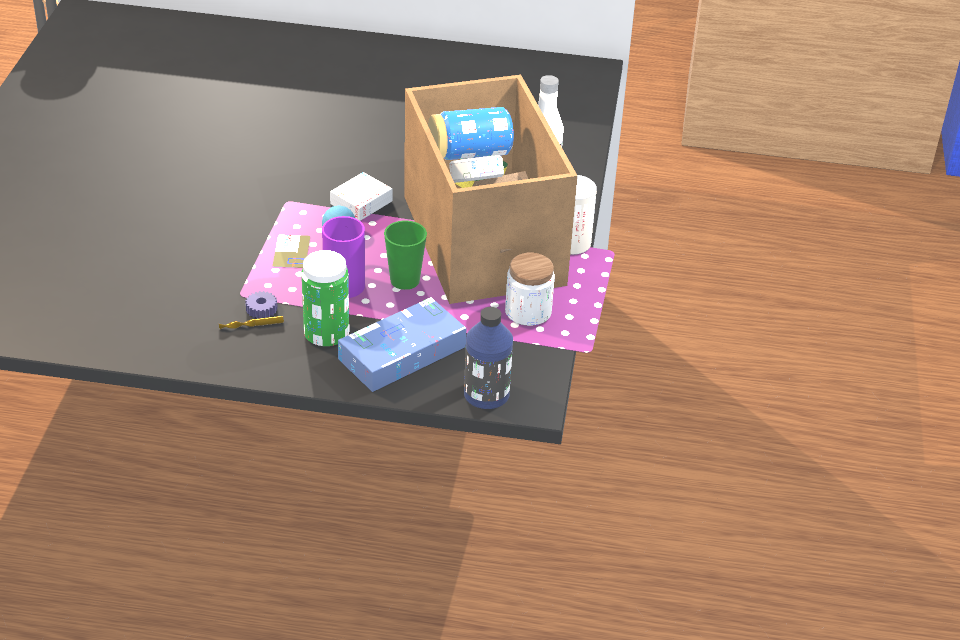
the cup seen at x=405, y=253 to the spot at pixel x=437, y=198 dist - 0.10 m.
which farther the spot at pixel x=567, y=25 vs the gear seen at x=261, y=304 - The spot at pixel x=567, y=25.
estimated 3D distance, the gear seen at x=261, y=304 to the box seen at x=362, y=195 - 0.32 m.
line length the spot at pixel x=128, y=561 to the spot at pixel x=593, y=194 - 1.10 m.
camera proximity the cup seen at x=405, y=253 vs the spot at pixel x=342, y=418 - The cup seen at x=405, y=253.
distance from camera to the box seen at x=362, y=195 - 2.81 m.
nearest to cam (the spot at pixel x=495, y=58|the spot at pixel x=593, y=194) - The spot at pixel x=593, y=194.
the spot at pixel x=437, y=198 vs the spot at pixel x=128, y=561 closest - The spot at pixel x=437, y=198.
